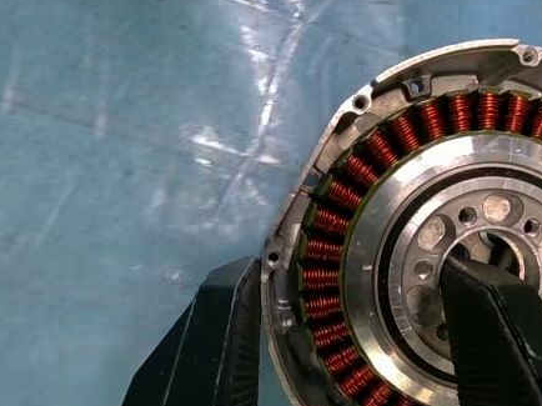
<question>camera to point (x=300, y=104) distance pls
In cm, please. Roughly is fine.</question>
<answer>13</answer>
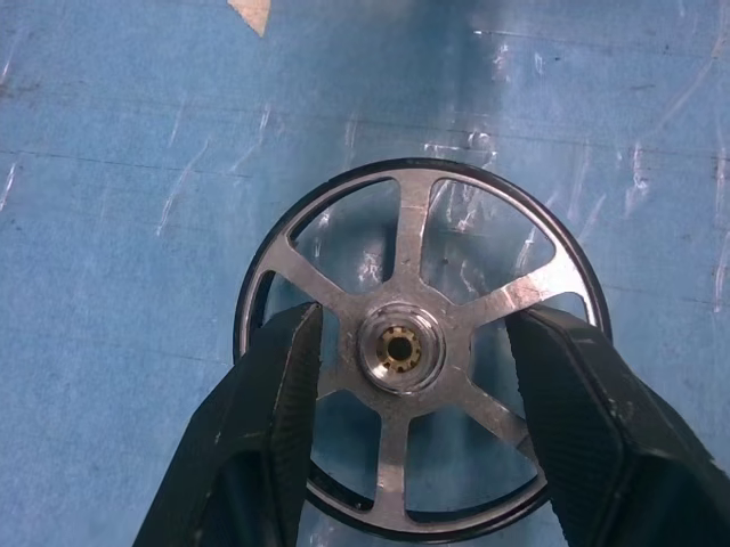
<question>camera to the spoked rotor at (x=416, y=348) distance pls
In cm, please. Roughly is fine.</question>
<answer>10</answer>
